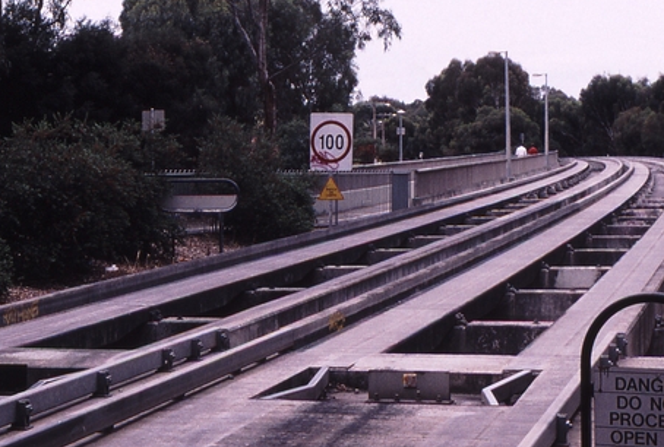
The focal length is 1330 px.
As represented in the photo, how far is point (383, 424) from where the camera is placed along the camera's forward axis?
10116mm

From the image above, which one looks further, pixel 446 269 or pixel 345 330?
pixel 446 269

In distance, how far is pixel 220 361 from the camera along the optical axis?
39.6ft

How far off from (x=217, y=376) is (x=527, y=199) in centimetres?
3543

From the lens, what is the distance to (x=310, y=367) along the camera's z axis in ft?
40.7

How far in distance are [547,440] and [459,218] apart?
26.1 metres

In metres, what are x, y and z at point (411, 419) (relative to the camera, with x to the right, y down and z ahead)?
(0.61, 1.51, 10.29)

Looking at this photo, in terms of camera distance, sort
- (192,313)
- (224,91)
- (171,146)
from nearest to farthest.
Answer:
(192,313) → (171,146) → (224,91)

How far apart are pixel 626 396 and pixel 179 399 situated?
5830mm

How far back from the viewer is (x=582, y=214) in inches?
1463

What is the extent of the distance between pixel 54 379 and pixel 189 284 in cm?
777

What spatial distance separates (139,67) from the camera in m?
48.6

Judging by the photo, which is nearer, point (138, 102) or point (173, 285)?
point (173, 285)

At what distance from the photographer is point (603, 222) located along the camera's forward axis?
34.2 m

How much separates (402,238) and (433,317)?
498 inches

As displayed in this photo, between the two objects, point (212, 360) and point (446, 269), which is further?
point (446, 269)

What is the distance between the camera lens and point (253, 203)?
1110 inches

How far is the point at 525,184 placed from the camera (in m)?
57.6

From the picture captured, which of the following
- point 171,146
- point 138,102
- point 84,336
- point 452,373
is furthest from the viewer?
point 138,102

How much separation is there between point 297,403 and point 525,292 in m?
9.66

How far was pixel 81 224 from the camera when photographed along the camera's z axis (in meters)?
20.3

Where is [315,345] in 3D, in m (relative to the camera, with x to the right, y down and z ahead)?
(-0.18, 1.30, 14.16)

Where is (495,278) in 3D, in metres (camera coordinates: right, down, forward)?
(2.52, 0.85, 20.72)
